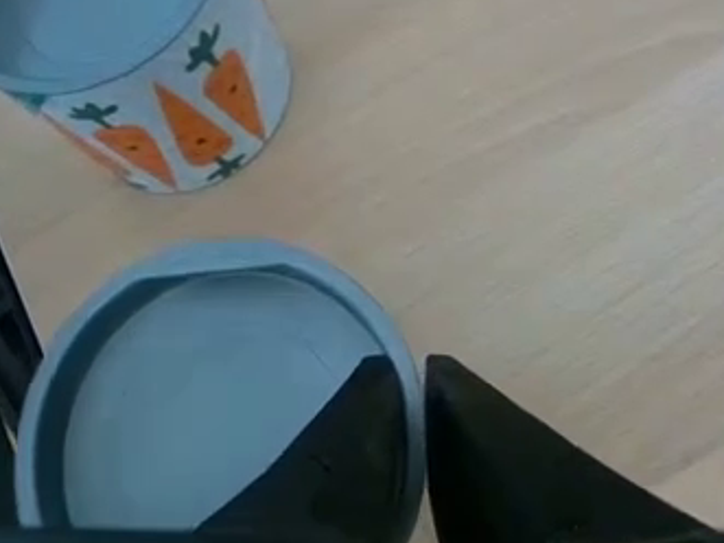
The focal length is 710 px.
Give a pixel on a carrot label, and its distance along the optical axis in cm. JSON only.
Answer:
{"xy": [195, 123], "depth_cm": 16.0}

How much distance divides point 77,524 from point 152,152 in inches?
3.33

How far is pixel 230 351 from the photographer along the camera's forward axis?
11.9cm

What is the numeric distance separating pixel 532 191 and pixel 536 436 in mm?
105

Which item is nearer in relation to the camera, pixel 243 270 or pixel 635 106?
pixel 243 270

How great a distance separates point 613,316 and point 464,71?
2.86 inches

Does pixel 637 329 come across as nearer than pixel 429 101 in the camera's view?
Yes

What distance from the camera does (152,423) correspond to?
4.66 inches

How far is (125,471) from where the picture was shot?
11.7 centimetres

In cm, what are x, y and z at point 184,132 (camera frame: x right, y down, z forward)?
(-4.1, -3.2, 16.1)

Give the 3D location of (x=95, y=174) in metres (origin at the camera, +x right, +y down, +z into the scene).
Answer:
(-0.075, -0.027, 0.196)

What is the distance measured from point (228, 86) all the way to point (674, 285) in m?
0.111

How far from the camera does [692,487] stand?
152mm

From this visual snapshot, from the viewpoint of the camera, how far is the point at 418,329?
169mm

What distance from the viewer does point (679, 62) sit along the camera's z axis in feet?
0.578

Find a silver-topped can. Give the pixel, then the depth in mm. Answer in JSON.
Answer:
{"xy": [206, 403], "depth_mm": 119}

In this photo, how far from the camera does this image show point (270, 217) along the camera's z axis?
0.184 m

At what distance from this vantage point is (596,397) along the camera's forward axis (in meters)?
0.159

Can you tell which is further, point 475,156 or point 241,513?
point 475,156
